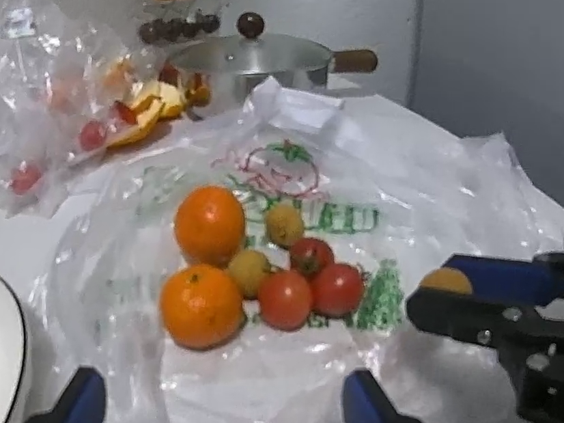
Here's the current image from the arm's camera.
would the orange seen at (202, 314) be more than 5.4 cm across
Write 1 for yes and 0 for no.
0
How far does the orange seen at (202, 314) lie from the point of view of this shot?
7.5 in.
